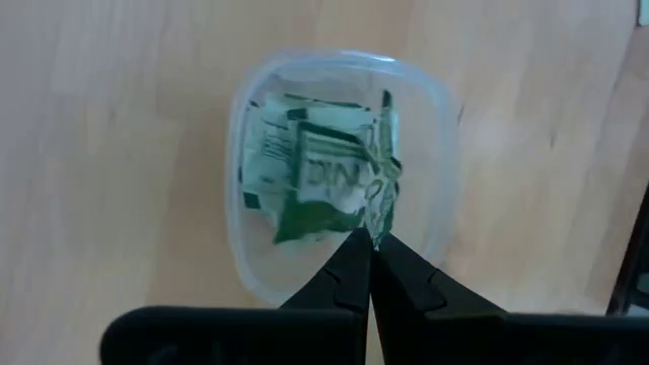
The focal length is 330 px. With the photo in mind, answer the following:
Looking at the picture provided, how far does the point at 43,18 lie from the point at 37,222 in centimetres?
7.2

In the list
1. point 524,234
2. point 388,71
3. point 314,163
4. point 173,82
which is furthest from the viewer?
point 524,234

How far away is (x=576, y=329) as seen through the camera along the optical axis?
0.034 metres

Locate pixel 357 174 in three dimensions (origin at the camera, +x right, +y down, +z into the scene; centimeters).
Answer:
(1.0, -0.4, 11.2)

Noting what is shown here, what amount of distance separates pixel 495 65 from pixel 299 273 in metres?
0.167

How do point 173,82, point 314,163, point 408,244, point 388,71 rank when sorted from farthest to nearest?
point 408,244, point 388,71, point 173,82, point 314,163

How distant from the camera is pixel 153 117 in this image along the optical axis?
0.427 feet

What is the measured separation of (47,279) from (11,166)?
4.3 cm

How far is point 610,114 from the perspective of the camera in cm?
25.0

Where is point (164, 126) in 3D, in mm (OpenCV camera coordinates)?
(-66, -24, 132)

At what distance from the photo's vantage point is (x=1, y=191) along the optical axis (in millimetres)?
115

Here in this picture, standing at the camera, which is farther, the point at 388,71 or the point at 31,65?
the point at 388,71

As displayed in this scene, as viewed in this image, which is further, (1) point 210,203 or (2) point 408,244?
(2) point 408,244

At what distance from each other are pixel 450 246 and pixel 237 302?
0.130m

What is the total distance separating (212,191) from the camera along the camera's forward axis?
0.143 metres

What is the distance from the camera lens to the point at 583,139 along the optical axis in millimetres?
241

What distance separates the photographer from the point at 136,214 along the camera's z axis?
0.435 feet

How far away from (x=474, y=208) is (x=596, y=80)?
14.2cm

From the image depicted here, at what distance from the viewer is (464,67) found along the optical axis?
0.188 m

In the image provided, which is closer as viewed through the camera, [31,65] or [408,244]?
[31,65]

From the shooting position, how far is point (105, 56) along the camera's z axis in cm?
12.1

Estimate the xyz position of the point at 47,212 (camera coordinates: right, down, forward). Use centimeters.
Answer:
(-10.4, 1.0, 12.1)

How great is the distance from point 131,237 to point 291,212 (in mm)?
72
